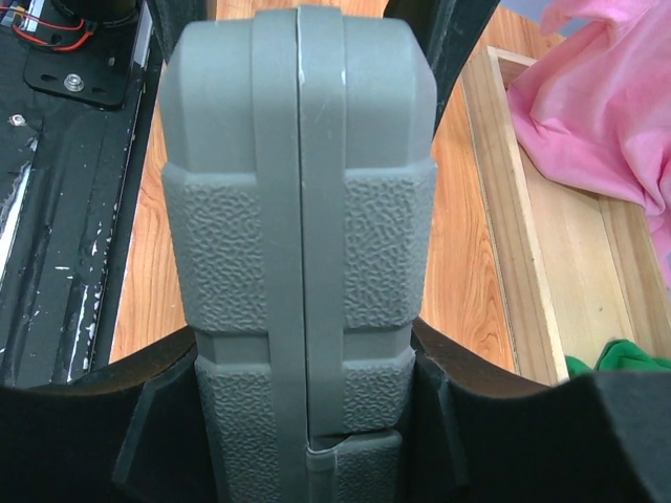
**Question:** What is the fingertip distance to the grey tool case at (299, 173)? Roughly is fine.
**Answer:** 9 cm

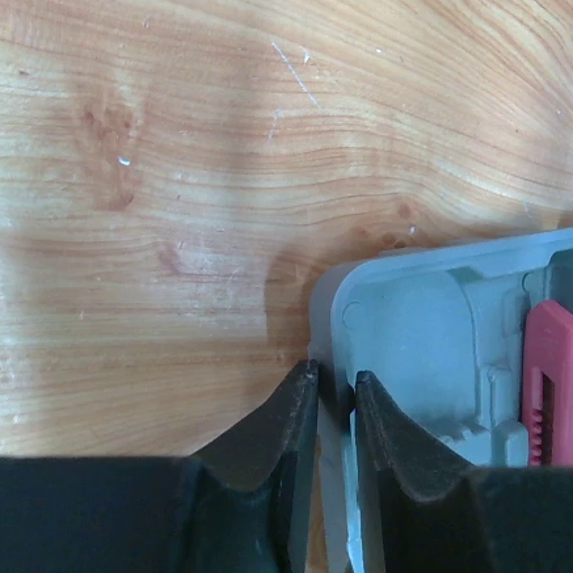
**Question:** What is the fingertip distance to the grey tool case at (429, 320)? Roughly is fine.
**Answer:** 5 cm

